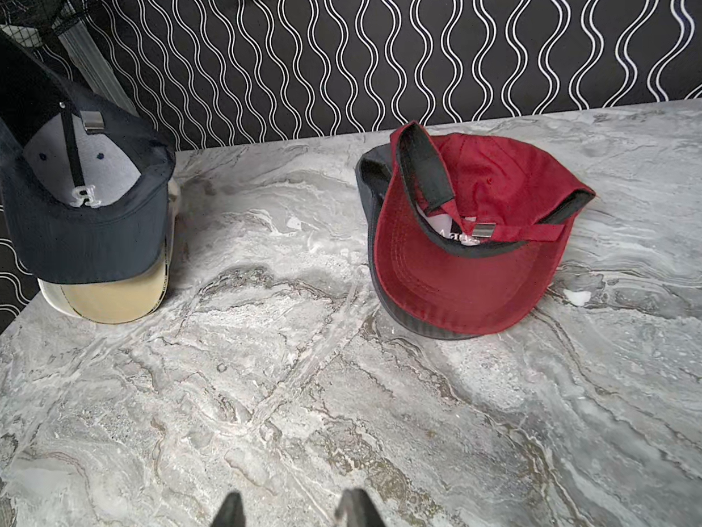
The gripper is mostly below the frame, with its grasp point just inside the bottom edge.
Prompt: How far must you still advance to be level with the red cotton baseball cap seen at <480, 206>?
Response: Approx. 0.37 m

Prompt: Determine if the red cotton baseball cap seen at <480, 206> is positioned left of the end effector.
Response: No

